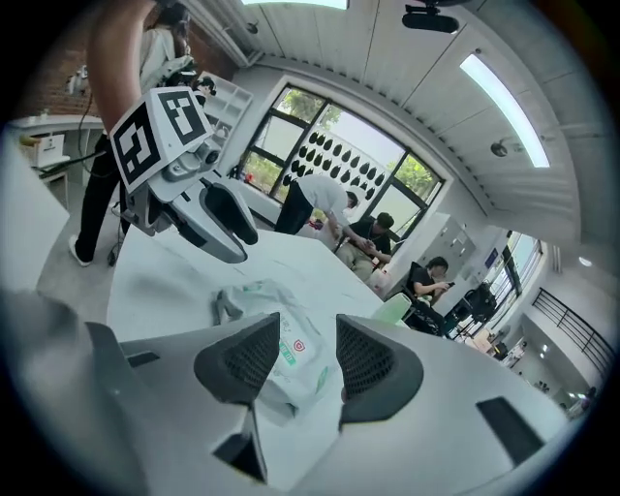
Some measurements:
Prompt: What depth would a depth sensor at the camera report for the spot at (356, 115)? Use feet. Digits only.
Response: 7

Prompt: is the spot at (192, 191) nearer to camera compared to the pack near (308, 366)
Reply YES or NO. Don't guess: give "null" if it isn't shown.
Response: YES.

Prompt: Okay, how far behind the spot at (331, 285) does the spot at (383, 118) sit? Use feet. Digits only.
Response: 4

